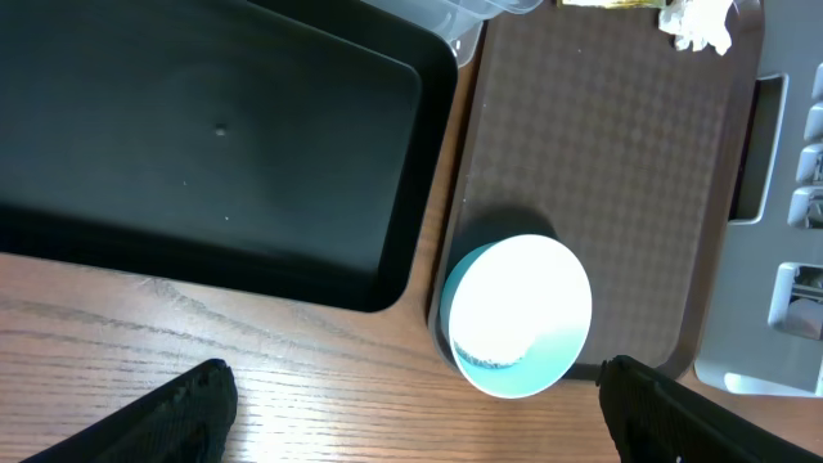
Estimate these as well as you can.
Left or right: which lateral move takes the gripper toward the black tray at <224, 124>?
left

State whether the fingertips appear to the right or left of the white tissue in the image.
left

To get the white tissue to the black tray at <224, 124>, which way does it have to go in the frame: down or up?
down

